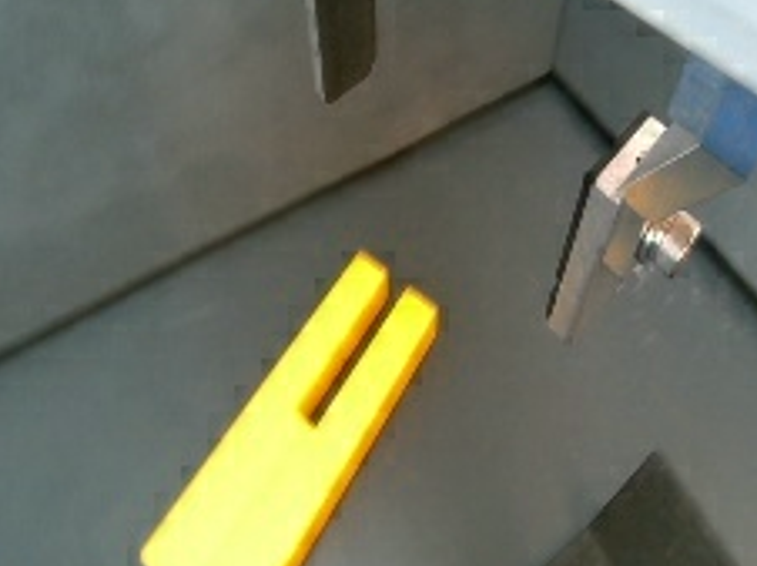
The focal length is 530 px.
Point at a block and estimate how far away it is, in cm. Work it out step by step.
Location: (232, 544)
Opposite edges: (236, 423), (345, 488)
Size in pixels = √((345 - 236)² + (488 - 423)²) = 127 px
True size ≈ 5.6 cm
Distance from the camera = focal length · true size / size in pixels = 530 · 5.6 / 127 = 23.4 cm
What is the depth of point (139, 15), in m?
0.283
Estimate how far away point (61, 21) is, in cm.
27.0
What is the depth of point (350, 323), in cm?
27.0
